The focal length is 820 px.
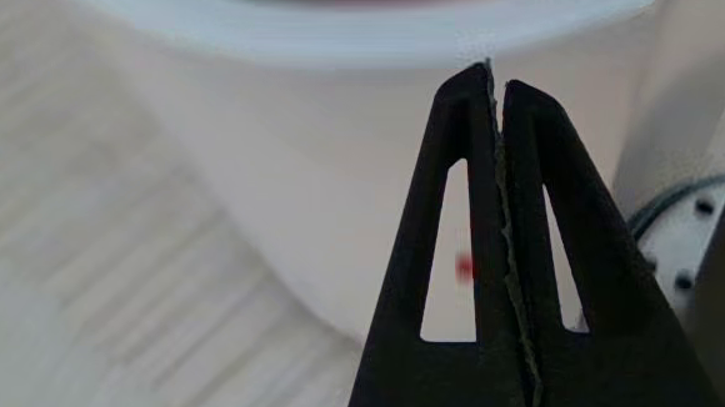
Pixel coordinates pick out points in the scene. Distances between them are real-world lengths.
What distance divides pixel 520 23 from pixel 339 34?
0.108ft

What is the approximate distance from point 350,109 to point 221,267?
0.24 metres

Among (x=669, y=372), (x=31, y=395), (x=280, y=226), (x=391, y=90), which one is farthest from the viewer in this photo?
(x=31, y=395)

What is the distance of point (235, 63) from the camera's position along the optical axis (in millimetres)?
158

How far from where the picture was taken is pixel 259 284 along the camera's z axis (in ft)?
1.28

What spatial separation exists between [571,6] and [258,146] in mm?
88

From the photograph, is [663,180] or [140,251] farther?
[140,251]

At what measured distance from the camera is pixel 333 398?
0.36 m

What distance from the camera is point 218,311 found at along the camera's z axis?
0.39 m

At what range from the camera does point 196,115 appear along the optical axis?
0.20 m

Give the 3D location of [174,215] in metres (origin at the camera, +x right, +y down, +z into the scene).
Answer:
(-0.092, 0.005, 0.412)

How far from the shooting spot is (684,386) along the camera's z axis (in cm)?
8.0

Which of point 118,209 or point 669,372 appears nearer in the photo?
point 669,372

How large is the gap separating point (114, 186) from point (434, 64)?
31.1 centimetres

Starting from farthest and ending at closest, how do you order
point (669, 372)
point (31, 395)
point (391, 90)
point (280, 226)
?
point (31, 395) > point (280, 226) > point (391, 90) > point (669, 372)

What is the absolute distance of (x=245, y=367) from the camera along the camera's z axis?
1.224 feet

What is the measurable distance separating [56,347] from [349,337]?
0.447ft

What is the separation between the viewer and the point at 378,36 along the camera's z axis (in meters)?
0.15

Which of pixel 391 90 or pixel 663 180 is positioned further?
pixel 663 180

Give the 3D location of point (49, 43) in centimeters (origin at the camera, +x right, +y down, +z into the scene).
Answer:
(-17.8, -9.2, 47.2)

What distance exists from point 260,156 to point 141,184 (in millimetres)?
234

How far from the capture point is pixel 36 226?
1.386 feet

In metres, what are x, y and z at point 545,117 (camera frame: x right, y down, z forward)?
(0.027, -0.013, 0.118)
